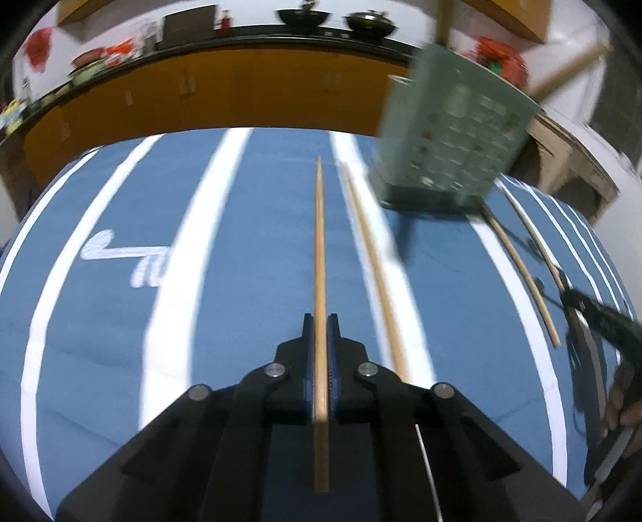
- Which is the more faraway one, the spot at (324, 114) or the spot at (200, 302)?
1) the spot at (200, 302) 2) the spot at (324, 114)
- 2
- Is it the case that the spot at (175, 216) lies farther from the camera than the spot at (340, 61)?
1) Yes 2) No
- 2
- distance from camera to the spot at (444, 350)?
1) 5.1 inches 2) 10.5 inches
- 1
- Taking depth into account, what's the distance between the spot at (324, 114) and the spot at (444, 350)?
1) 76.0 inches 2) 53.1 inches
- 2
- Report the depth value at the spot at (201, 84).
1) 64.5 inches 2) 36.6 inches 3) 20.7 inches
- 2
